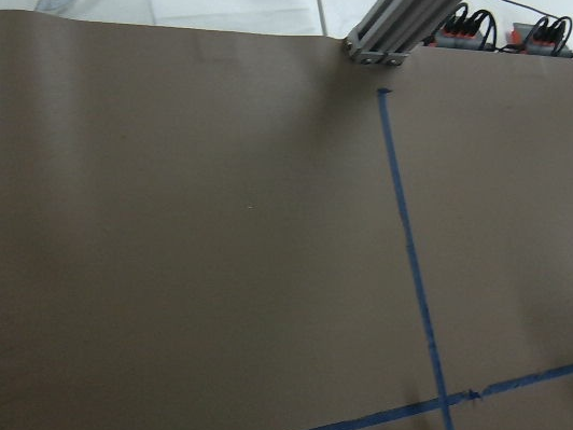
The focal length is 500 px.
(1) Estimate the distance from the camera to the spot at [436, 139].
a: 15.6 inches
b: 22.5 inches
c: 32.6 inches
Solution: b
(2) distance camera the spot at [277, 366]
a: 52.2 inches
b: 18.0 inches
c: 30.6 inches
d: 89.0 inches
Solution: b
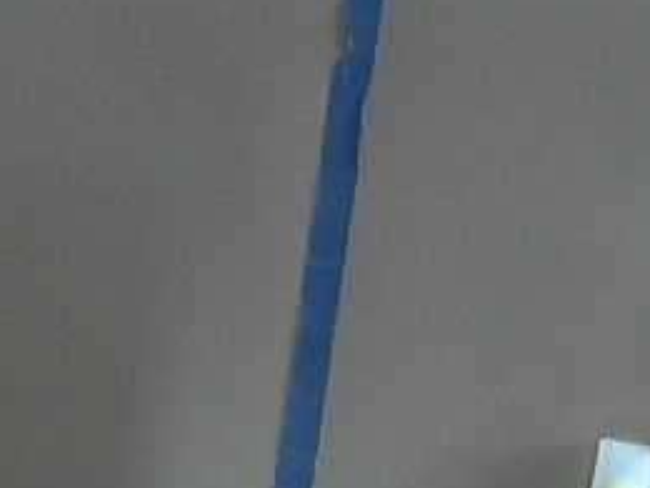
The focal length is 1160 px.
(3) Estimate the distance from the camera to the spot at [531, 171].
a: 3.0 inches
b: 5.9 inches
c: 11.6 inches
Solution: c
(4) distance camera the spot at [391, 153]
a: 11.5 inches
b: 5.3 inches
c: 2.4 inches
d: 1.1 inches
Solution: a
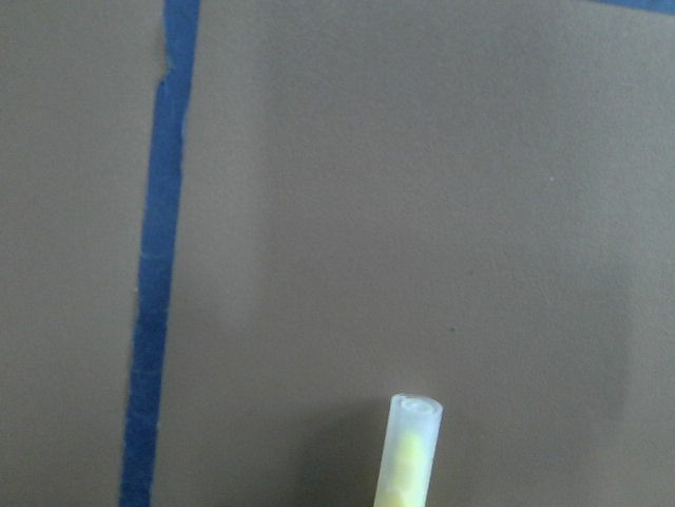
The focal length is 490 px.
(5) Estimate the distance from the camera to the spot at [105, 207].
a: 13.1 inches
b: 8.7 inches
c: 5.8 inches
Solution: c
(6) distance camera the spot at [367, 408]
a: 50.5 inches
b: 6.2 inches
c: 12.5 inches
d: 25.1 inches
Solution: b
